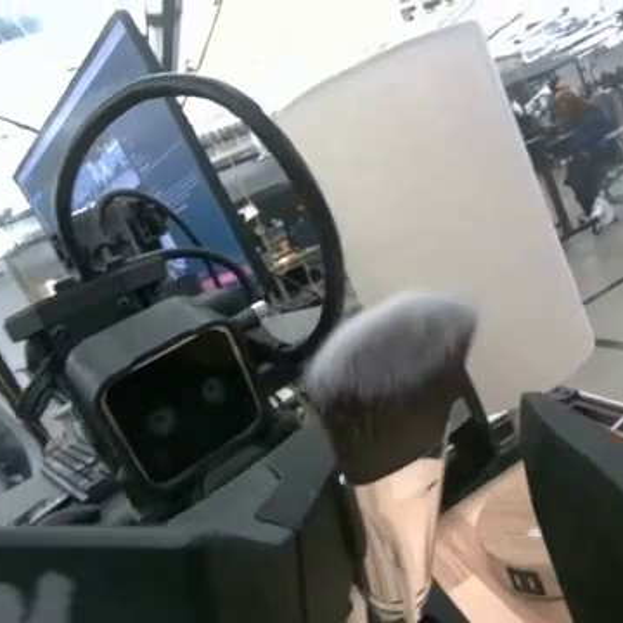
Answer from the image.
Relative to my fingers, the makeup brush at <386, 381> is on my left.
